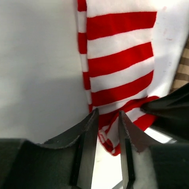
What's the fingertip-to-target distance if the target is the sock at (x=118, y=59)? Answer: Estimated at 52 mm.
